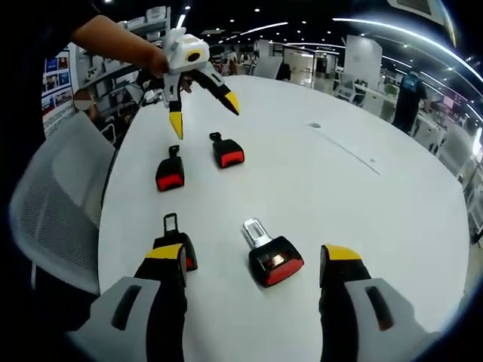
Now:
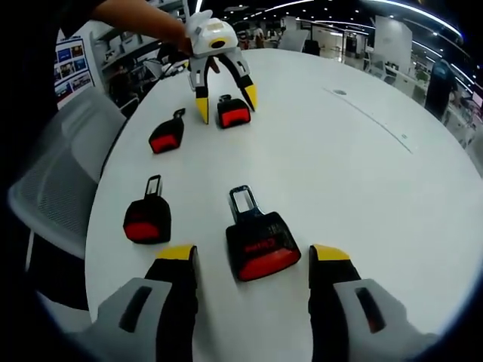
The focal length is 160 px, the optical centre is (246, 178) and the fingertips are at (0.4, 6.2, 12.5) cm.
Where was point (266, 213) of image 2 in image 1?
[275, 237]
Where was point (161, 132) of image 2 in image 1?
[165, 170]
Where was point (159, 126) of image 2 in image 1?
[160, 164]
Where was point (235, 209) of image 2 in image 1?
[250, 238]
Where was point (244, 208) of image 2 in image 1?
[256, 236]
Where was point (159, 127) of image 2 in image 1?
[161, 165]
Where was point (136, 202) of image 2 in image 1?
[162, 239]
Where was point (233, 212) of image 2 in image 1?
[248, 240]
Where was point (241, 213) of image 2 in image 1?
[255, 240]
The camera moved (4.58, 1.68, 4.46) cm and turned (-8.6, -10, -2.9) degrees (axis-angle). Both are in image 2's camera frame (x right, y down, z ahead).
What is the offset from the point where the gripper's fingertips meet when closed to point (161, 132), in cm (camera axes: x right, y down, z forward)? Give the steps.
Match in image 1: (165, 170)
Lens distortion: too large to triangulate
Depth by eye ≈ 22.4 cm
Right of the camera ≈ -13.6 cm
Down from the camera ≈ -7.4 cm
From the fingertips = (right, down, depth) - fingertips = (-13.6, -7.4, 22.4) - (0.4, 6.2, 12.5) = (-14.0, -13.6, 9.9) cm
Between the fingers? no
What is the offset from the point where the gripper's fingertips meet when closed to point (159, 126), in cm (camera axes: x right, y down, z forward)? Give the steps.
Match in image 1: (160, 164)
Lens distortion: too large to triangulate
Depth by eye ≈ 24.6 cm
Right of the camera ≈ -15.6 cm
Down from the camera ≈ -9.4 cm
From the fingertips = (right, down, depth) - fingertips = (-15.6, -9.4, 24.6) - (0.4, 6.2, 12.5) = (-16.0, -15.6, 12.1) cm
Between the fingers? no
